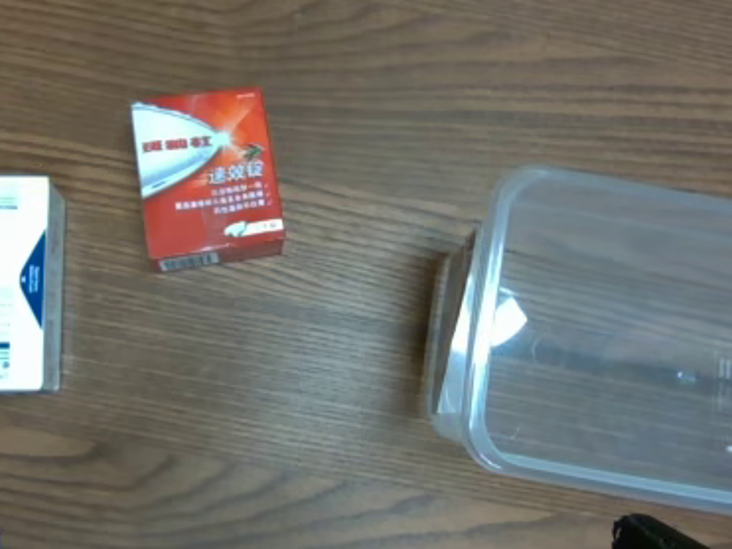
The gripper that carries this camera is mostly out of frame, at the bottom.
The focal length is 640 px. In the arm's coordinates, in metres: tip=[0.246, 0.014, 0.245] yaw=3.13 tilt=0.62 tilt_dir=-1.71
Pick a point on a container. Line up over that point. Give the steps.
Container: at (659, 320)
Going straight down, the gripper lands at: (254, 448)
Gap right in the image ≈ 0.236 m
Gap up in the image ≈ 0.075 m
Image right, in the arm's axes = (cos(yaw), sin(yaw)) = (cos(3.13), sin(3.13)) = (-1.000, 0.012)
Image up, in the arm's axes = (-sin(yaw), cos(yaw)) = (-0.012, -1.000)
Move = gap right * image right + gap up * image up = 0.236 * (-1.000, 0.012) + 0.075 * (-0.012, -1.000) = (-0.237, -0.072) m
Target = tip + move = (0.246, 0.014) + (-0.237, -0.072) = (0.009, -0.058) m
Distance to move = sqrt((-0.237)^2 + (-0.072)^2) = 0.248 m
Lined up to begin with (within 0.02 m)? 0.248 >= 0.02, so no
